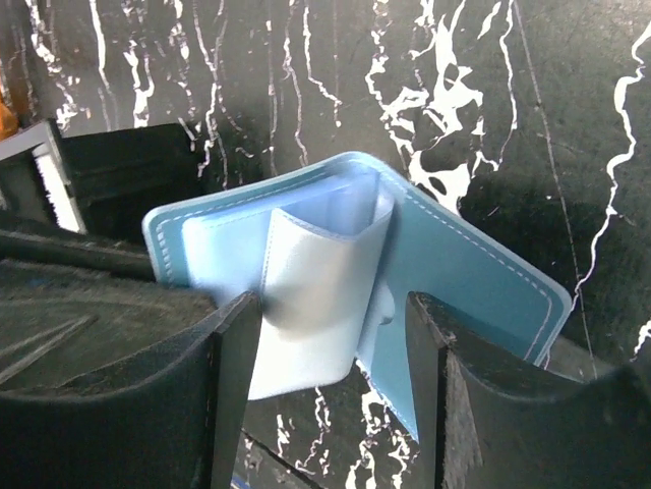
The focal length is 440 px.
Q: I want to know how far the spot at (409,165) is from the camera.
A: Estimated at 18.9cm.
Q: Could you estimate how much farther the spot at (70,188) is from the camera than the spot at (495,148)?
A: Depth difference is 6.1cm.
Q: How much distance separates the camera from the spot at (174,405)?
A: Roughly 7.5cm.
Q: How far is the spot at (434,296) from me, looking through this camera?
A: Around 13.5cm.
